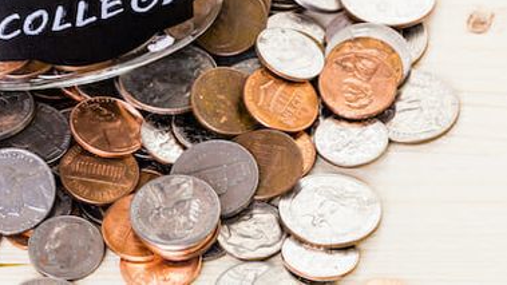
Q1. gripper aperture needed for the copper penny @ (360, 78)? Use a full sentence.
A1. The span of the copper penny @ (360, 78) from edge to edge is 0.019 m.

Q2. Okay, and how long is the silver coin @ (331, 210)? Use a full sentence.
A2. Lengthwise, the silver coin @ (331, 210) comes in at around 0.024 m.

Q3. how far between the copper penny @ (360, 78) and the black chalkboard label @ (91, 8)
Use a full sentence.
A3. The segment joining the copper penny @ (360, 78) and the black chalkboard label @ (91, 8) has a length of 0.068 m.

